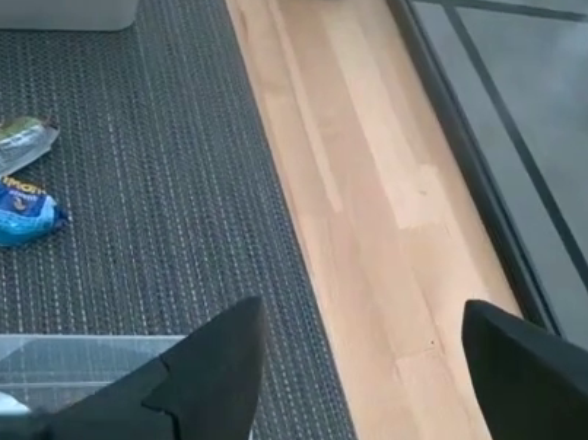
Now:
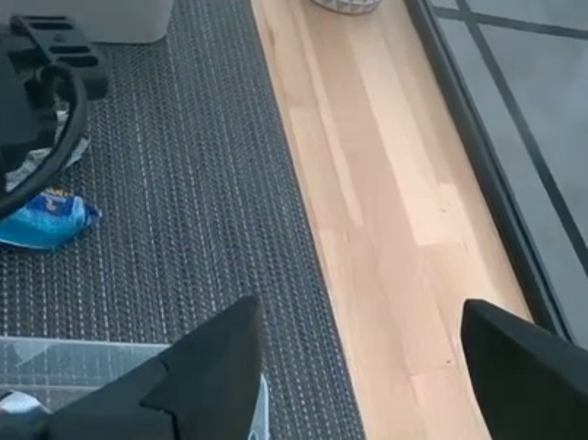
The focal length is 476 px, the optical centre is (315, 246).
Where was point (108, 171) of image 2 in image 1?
[80, 162]
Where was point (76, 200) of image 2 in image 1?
[46, 198]
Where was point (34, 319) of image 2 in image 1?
[8, 316]
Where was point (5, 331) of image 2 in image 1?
out of view
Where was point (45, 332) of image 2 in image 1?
[21, 329]
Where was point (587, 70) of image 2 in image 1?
[563, 51]
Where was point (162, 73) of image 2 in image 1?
[132, 61]
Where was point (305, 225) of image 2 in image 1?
[284, 211]
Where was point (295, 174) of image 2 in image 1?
[272, 160]
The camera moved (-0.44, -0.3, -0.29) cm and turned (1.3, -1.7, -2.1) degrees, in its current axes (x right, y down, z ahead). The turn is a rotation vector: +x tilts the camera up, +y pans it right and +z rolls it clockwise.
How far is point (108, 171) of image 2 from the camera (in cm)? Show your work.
In image 1: (80, 162)
Lens distortion: small
Corrected for the turn = (80, 162) rotated by (-1.3, 1.7, 2.1) degrees = (101, 166)
Shift in x = 101 - 108 = -7 px, too small to triangulate
Depth by eye: about 35.8 cm
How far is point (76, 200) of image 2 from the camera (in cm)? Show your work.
In image 1: (46, 198)
Lens distortion: small
Corrected for the turn = (46, 198) rotated by (-1.3, 1.7, 2.1) degrees = (67, 200)
Shift in x = 67 - 76 = -9 px, too small to triangulate
Depth by eye: about 31.7 cm
